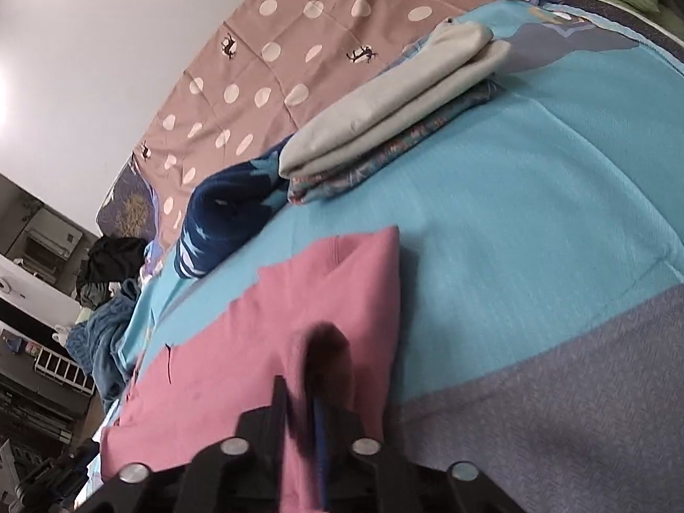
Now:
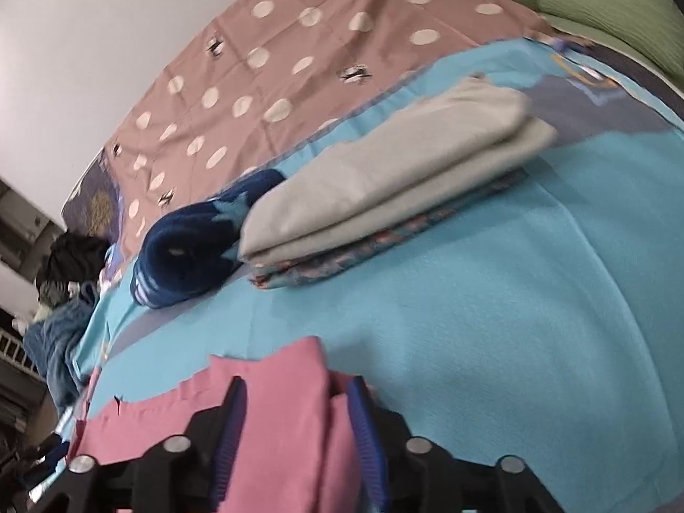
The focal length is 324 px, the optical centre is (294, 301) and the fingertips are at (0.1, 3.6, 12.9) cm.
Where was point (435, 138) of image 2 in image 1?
[420, 67]
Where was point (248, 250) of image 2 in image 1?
[286, 166]
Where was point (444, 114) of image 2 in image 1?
[427, 53]
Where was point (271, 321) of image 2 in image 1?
[310, 229]
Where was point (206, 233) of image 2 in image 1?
[246, 185]
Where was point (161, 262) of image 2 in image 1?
[208, 210]
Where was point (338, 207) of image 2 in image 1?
[353, 126]
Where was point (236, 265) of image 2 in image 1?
[275, 210]
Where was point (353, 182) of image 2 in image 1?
[363, 107]
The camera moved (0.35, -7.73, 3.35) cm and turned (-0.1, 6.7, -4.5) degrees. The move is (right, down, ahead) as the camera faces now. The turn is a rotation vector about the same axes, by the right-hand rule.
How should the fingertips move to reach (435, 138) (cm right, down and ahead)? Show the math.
Match in image 1: (420, 67)
Lens distortion: too large to triangulate
Estimated depth ≈ 17.1 cm
Right of the camera ≈ 8.8 cm
Down from the camera ≈ -10.2 cm
Offset = (right, down, depth) − fingertips = (8.8, -10.2, 17.1) − (0.1, 3.6, 12.9) = (8.7, -13.8, 4.2) cm
Between the fingers? no
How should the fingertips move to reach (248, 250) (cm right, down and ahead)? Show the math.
Match in image 1: (286, 166)
Lens distortion: too large to triangulate
Estimated depth ≈ 21.5 cm
Right of the camera = (x − centre x) × depth ÷ focal length = (248 − 294) × 21.5 ÷ 324 = -3.1 cm
Down from the camera = (y − centre y) × depth ÷ focal length = (250 − 301) × 21.5 ÷ 324 = -3.4 cm
Offset = (right, down, depth) − fingertips = (-3.1, -3.4, 21.5) − (0.1, 3.6, 12.9) = (-3.2, -7.0, 8.6) cm
Between the fingers? no
